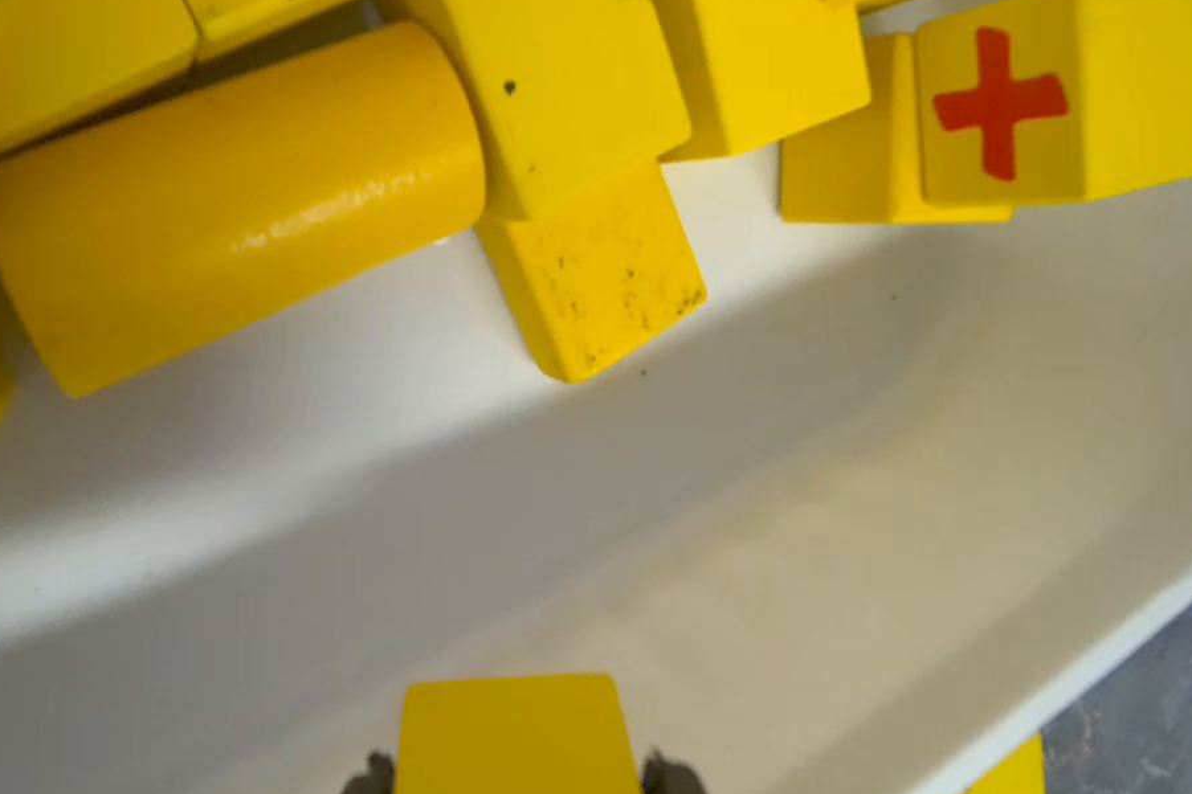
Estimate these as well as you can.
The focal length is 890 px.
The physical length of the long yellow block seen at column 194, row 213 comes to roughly 2.4 inches.
